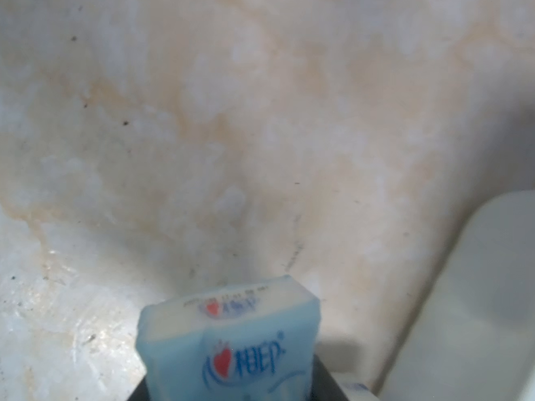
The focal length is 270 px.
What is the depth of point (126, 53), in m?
0.121
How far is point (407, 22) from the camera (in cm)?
15.0
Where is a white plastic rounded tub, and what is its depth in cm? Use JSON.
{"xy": [517, 372], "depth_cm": 10.6}
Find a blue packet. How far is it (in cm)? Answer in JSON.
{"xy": [225, 344], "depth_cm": 6.6}
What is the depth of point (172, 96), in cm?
12.6
